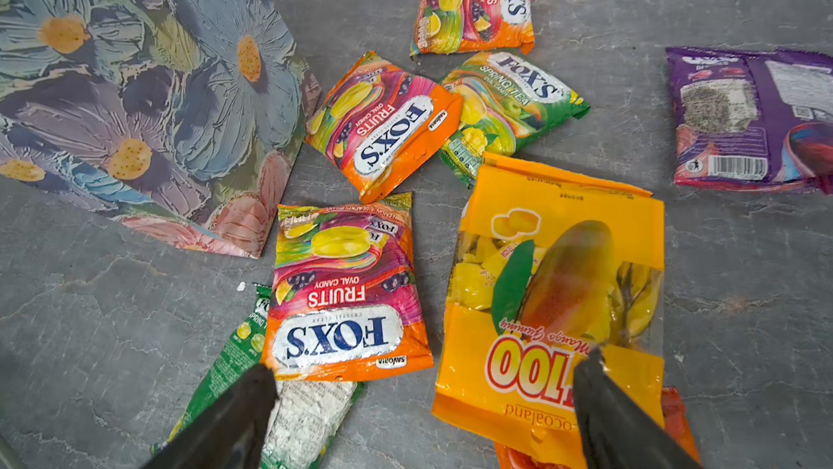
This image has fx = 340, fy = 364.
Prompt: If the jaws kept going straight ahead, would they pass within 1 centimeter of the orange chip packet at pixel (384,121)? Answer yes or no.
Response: No.

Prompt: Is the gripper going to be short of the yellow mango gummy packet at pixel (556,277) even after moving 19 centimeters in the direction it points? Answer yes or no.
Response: No.

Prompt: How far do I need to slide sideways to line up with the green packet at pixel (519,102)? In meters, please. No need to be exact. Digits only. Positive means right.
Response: 0.10

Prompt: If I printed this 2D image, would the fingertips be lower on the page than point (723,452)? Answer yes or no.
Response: No.

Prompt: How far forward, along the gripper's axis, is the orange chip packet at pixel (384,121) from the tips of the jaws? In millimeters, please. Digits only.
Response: 269

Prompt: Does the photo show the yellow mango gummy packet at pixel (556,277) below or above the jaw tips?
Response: Above.

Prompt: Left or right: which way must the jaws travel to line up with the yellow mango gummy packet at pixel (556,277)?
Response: right

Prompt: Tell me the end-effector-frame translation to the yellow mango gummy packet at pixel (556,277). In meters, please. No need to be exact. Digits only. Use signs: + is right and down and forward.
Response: 0.09, 0.06, 0.12

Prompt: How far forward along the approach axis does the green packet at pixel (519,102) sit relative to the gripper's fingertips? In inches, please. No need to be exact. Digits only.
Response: 11

